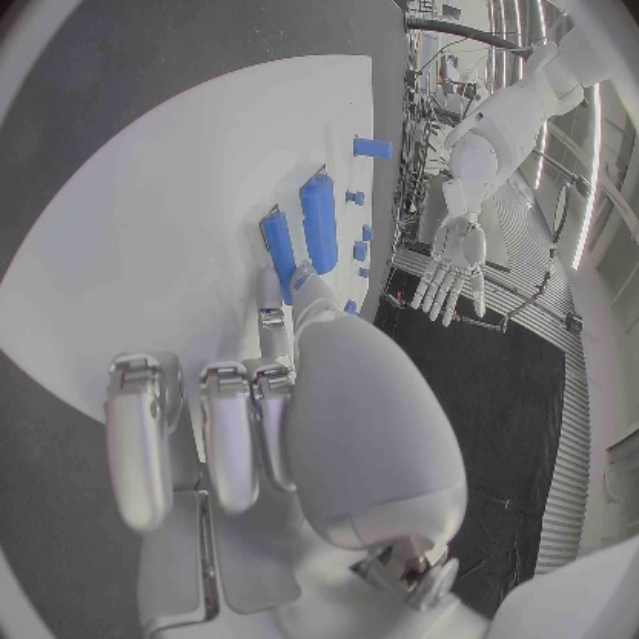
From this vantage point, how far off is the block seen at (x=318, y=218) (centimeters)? 14
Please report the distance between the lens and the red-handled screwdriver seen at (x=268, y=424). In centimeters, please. No red-handled screwdriver in this image
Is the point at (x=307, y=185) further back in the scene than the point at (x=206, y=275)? Yep
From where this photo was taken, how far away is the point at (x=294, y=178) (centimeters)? 14
